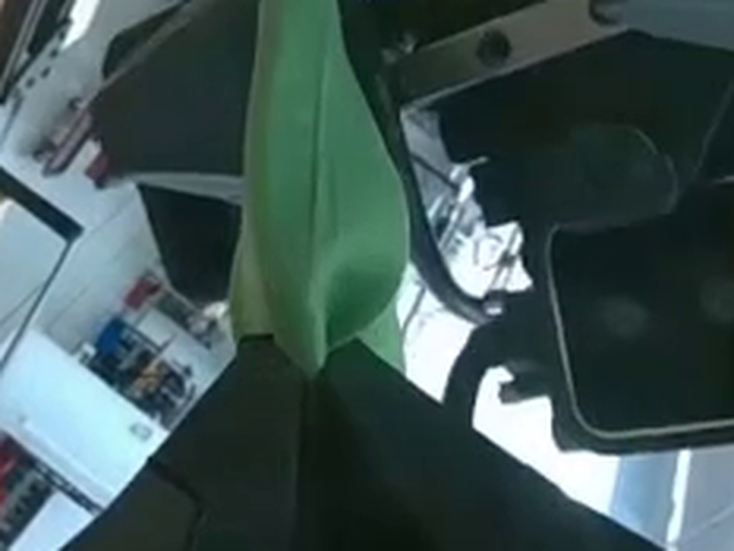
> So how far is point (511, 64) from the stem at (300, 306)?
9.3cm.
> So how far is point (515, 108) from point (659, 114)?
2.4cm.
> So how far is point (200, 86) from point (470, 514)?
9.3cm.
